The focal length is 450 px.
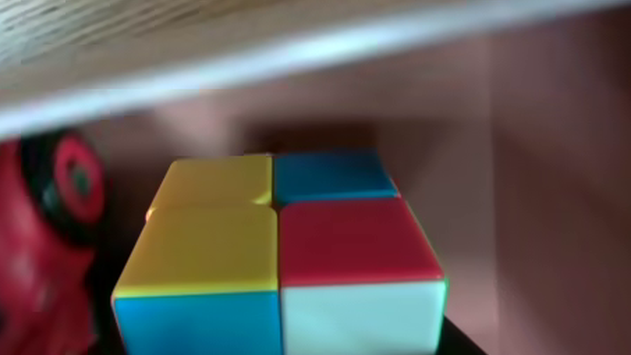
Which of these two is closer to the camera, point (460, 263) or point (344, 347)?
point (344, 347)

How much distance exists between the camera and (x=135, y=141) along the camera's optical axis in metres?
0.129

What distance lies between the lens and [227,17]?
0.118 m

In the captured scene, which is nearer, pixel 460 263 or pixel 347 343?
pixel 347 343

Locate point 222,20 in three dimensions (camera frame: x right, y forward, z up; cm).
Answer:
(-2.5, 11.8, 4.2)

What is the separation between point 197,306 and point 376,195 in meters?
0.042

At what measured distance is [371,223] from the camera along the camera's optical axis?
3.32 inches

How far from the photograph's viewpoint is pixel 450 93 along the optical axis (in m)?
0.132

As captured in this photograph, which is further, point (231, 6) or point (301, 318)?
point (231, 6)

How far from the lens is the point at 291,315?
0.237 feet

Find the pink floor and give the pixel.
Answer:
(580, 190)

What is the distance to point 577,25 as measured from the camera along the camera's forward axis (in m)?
0.127

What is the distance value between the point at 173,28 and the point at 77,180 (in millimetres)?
48

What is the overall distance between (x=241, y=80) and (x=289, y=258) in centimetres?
6.5

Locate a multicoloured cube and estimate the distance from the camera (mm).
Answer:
(282, 280), 72 mm

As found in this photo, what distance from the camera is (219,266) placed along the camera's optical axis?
74 mm

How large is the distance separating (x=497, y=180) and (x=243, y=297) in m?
0.103

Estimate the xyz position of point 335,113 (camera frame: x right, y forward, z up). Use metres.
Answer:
(0.005, 0.132, 0.019)

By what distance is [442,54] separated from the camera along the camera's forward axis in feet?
0.417
